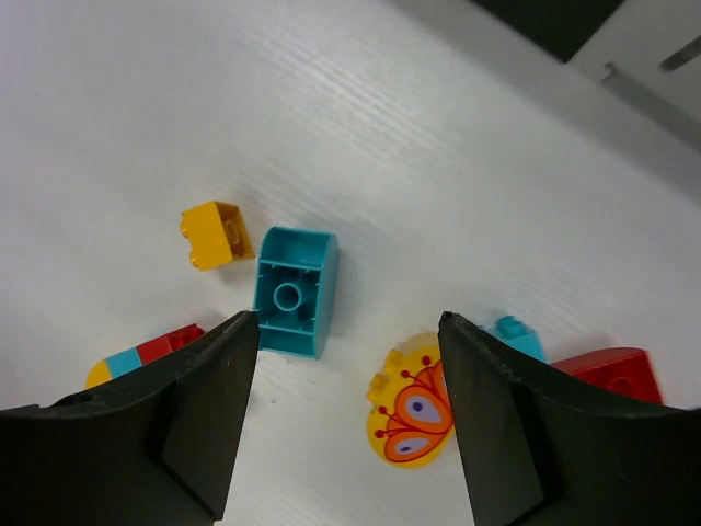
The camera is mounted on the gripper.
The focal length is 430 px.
Measured from the camera, the point at [567, 174] is 21.8 cm away.
The distance of the point at [567, 174] from the point at [679, 286] is about 7.9 cm.
The photo places the point at [627, 373] at a depth of 19.8 cm.
In camera coordinates, the point at [241, 221] has a depth of 23.8 cm.
